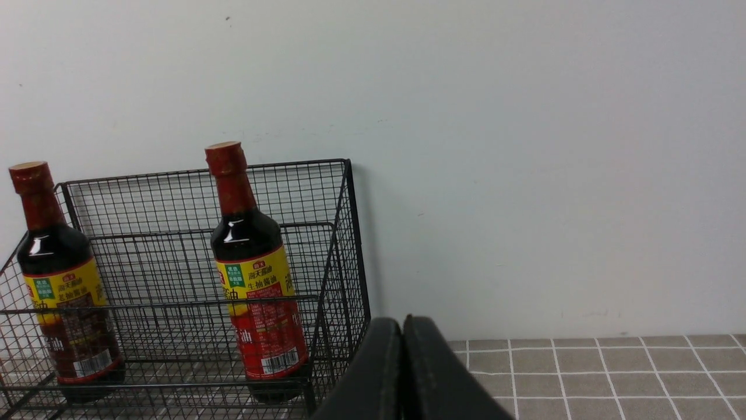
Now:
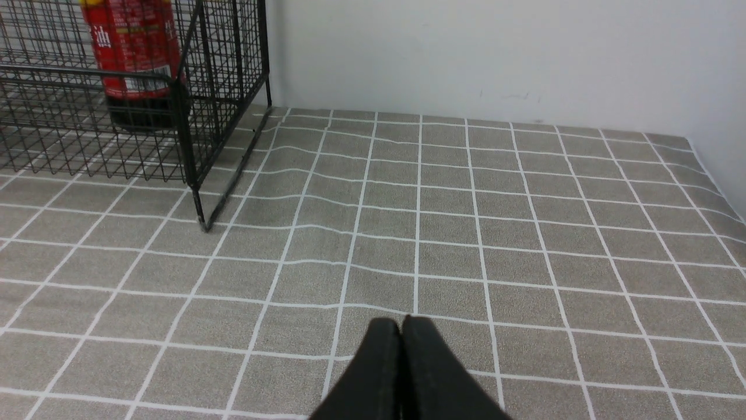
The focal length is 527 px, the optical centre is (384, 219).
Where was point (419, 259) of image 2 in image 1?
out of view
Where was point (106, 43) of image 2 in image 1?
[248, 340]
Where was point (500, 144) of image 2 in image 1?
[590, 366]
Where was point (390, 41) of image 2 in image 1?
[471, 282]
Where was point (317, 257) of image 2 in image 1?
out of view
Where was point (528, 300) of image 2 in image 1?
out of view
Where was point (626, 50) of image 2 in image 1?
[692, 265]
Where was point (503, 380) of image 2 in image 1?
out of view
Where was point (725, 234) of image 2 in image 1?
out of view
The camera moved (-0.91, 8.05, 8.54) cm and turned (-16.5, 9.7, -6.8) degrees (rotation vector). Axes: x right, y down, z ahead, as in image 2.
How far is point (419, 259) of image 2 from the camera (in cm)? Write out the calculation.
In image 1: out of view, so can't triangulate
Estimated depth ≈ 38.9 cm
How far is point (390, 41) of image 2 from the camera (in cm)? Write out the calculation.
In image 1: (471, 282)
Lens distortion: small
Without the rotation = (471, 282) rotated by (16.5, -9.7, 6.8) degrees = (382, 134)
Shift in y = 134 − 41 = 93 px
Pixels from centre = 134 − 219 = -85 px
Depth = (focal length × move down − pixels from centre × move ahead) ÷ shift = (527 × 8.05 − (-85) × 8.54) ÷ 93 = (4242.35 − (-725.9)) ÷ 93 = 4968.25 ÷ 93 = 53.4 cm
